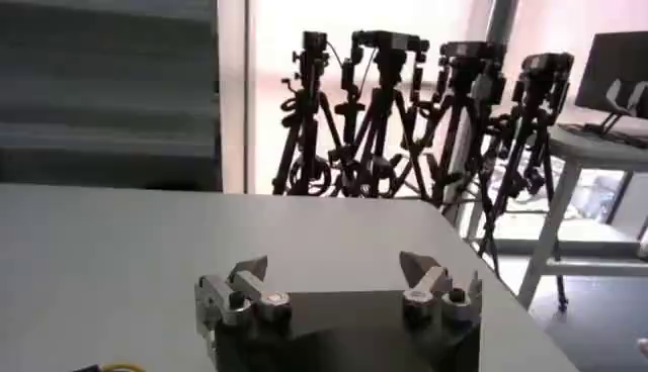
Which is nearer in depth, pixel (261,68) or pixel (587,217)? Answer in JSON.
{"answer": "pixel (261,68)"}
Which is nearer in depth, pixel (313,245) or pixel (470,30)? Answer in JSON.
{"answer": "pixel (313,245)"}
Which is nearer in depth, pixel (497,238) or pixel (434,182)? Answer in JSON.
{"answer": "pixel (434,182)"}
More than 1.7 meters between the camera and pixel (86,64)? Answer in JSON.
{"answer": false}
